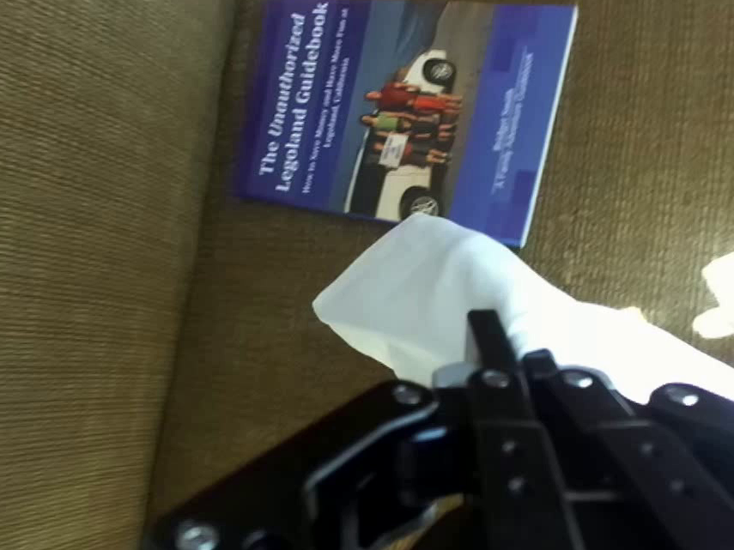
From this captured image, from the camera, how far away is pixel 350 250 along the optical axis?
0.462 m

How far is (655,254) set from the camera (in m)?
0.383

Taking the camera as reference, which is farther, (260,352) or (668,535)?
(260,352)

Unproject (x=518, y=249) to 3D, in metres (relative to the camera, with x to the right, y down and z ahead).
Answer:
(0.101, -0.017, 0.416)

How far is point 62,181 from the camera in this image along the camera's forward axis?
403mm

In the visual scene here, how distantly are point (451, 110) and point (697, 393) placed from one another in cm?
35.2

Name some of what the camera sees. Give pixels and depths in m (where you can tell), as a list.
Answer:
- blue guidebook [411,105]: 0.454 m
- white towel [420,295]
- brown sofa seat [686,131]: 0.386 m

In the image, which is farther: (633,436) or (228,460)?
(228,460)

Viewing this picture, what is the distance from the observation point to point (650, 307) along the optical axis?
1.248 ft

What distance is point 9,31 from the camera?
1.216 ft

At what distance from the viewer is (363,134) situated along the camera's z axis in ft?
1.533

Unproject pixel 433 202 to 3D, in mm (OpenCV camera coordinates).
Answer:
(47, -51, 440)

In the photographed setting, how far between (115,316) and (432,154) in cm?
25.3

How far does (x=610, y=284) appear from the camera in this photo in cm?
39.1

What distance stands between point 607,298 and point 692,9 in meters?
0.190

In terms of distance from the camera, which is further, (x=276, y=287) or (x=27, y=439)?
(x=276, y=287)

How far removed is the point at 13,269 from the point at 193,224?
146 millimetres

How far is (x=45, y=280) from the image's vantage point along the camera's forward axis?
40.4 cm
